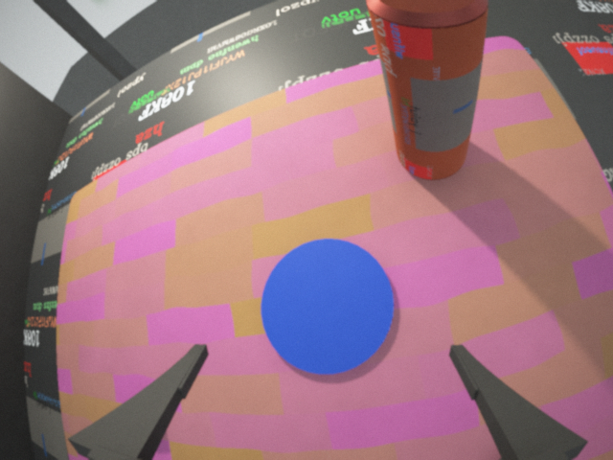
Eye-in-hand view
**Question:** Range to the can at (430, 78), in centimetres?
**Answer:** I'd estimate 11.6cm.

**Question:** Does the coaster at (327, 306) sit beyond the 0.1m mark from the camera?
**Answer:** Yes.

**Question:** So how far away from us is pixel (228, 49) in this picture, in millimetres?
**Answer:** The camera is 351mm from pixel (228, 49).

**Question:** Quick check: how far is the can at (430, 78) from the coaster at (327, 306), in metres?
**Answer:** Around 0.149m.

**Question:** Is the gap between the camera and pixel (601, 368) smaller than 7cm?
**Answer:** No.

